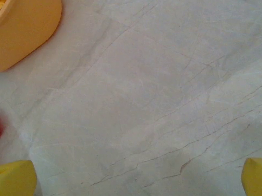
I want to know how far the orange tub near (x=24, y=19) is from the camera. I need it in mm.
around 204 millimeters
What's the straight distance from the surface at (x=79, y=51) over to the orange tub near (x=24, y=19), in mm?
around 59 millimeters
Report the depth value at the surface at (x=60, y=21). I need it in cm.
around 24.6 centimeters
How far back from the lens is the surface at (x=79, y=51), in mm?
around 223 millimeters
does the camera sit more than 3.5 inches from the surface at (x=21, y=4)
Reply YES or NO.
YES
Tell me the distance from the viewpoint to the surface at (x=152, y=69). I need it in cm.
around 17.8 centimeters
